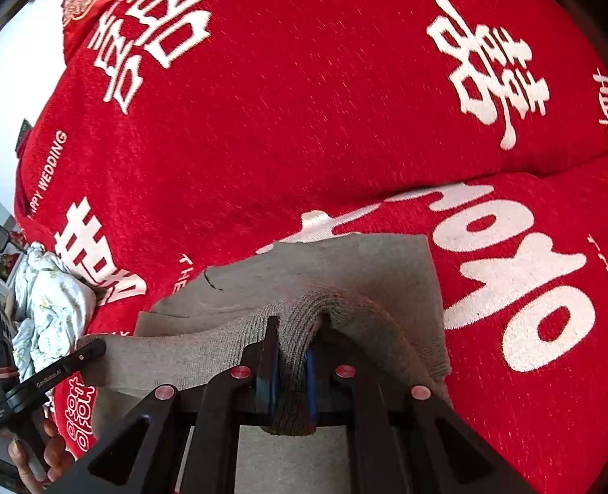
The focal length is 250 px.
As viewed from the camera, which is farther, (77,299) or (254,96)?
(77,299)

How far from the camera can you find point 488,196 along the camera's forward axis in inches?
9.64

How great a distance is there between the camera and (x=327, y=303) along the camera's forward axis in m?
0.11

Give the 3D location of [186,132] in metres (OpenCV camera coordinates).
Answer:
(-0.143, -0.144, 0.263)

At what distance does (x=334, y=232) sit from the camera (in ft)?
1.03

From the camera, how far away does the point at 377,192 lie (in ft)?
0.95

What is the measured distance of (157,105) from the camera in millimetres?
250

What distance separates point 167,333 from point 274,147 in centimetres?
28.5

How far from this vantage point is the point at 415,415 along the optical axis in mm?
54

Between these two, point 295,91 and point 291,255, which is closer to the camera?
point 295,91

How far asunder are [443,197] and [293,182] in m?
0.19

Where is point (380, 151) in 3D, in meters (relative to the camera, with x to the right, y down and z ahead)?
(0.081, -0.102, 0.243)

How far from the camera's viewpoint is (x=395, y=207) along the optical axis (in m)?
0.30

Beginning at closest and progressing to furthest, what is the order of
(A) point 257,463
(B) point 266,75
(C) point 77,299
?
(A) point 257,463 → (B) point 266,75 → (C) point 77,299

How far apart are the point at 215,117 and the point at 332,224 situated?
0.653 feet

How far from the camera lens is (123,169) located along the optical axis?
1.034ft

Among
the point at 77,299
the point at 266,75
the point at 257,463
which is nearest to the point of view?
the point at 257,463

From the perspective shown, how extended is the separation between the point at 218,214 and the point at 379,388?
0.30m

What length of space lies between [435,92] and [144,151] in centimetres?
37.2

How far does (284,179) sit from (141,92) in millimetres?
245

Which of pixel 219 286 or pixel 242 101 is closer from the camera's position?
pixel 242 101

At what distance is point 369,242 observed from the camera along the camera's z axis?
25.8 centimetres

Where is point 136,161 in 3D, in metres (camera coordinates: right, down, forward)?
(-0.247, -0.133, 0.299)
